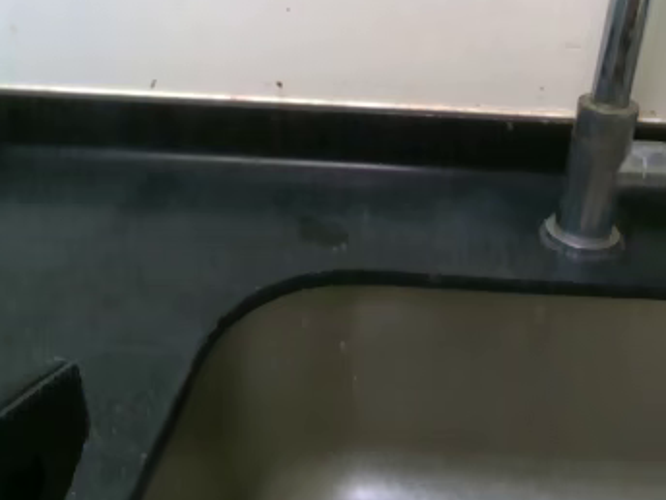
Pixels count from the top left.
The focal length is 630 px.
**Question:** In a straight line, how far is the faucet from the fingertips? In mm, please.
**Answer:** That's about 306 mm.

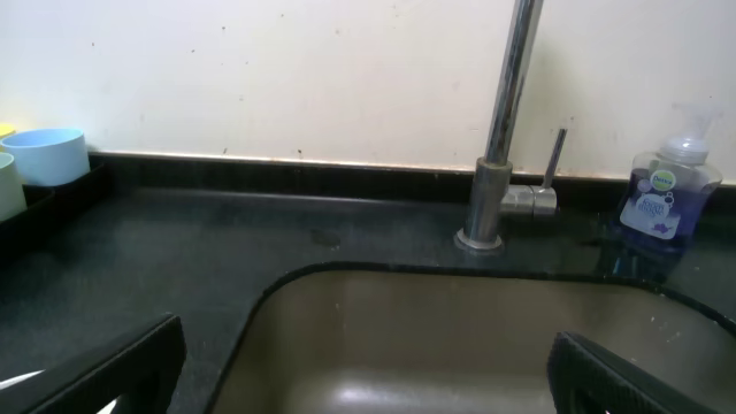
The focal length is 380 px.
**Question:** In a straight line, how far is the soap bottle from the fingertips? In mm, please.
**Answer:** That's about 430 mm.

